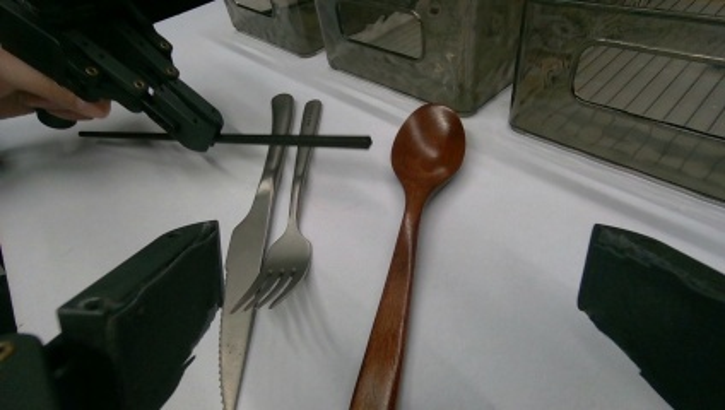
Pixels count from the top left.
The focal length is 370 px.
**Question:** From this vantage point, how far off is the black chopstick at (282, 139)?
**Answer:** I'd estimate 8.6 in.

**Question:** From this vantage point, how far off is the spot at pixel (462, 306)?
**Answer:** I'd estimate 6.0 in.

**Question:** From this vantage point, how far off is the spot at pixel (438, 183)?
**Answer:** I'd estimate 7.6 in.

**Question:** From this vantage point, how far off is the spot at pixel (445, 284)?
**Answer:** I'd estimate 6.3 in.

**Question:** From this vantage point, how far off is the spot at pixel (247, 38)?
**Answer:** I'd estimate 16.2 in.

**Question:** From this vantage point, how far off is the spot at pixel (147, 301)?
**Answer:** I'd estimate 2.5 in.

